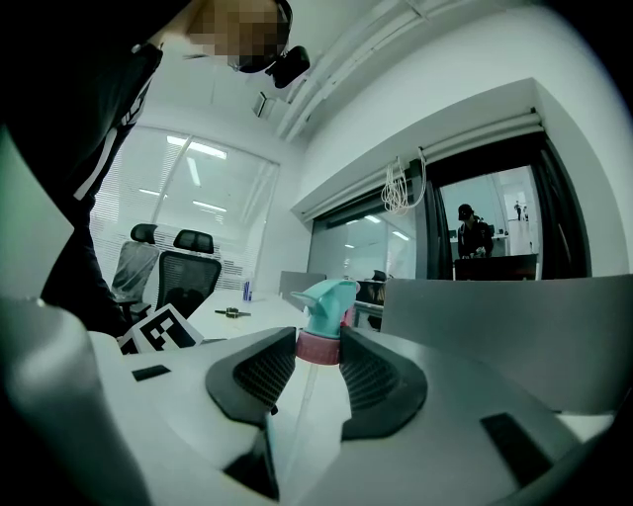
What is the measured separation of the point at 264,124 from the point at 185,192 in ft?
4.504

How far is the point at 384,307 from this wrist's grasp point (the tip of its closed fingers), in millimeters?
371

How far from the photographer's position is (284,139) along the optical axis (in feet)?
5.706

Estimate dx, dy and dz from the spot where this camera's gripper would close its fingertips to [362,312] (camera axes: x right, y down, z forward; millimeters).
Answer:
(484, 571, 1417)

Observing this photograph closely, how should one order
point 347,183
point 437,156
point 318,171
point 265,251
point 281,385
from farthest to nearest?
point 265,251 → point 318,171 → point 347,183 → point 437,156 → point 281,385

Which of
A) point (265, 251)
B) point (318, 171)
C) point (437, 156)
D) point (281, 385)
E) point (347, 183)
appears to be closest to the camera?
point (281, 385)

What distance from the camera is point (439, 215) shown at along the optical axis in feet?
2.342

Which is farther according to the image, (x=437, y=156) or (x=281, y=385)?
(x=437, y=156)

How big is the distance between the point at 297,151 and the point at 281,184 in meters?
0.593

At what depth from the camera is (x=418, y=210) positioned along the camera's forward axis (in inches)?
27.74

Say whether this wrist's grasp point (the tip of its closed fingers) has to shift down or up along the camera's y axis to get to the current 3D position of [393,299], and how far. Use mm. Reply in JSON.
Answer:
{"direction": "down", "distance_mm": 73}

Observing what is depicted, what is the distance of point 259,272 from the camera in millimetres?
1559

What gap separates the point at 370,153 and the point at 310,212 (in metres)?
0.981

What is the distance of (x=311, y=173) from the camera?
147.8 cm

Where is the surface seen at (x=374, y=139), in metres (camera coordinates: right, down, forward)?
(0.339, -0.697, 0.743)

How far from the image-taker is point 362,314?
1525 millimetres

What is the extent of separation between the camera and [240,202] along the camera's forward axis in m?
1.525

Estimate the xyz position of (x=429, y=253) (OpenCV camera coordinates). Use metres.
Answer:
(0.554, -0.008, 0.645)

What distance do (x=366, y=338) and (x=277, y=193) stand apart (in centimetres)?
186.8

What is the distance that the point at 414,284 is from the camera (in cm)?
33.6

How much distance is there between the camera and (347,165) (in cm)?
93.0

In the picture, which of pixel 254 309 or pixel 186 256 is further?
pixel 186 256

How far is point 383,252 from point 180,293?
1773mm

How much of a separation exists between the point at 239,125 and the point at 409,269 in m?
2.528

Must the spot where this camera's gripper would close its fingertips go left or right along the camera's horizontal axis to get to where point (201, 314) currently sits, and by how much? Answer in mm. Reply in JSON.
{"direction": "left", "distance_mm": 507}

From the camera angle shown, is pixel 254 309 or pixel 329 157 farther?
pixel 329 157

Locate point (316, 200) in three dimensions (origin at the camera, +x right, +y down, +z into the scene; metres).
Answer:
(-0.012, -0.549, 1.444)
